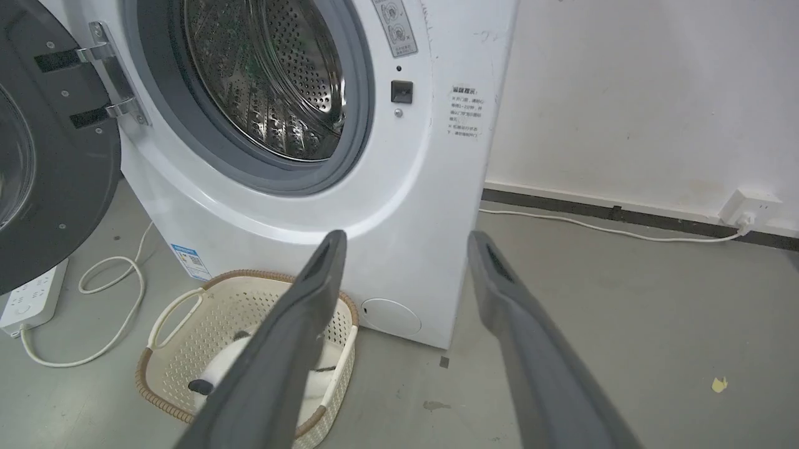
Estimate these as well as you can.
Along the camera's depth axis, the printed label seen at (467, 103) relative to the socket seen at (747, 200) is closer.
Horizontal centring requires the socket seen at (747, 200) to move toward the left.
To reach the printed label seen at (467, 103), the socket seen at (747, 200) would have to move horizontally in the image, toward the left.
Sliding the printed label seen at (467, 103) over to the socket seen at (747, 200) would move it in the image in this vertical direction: down.
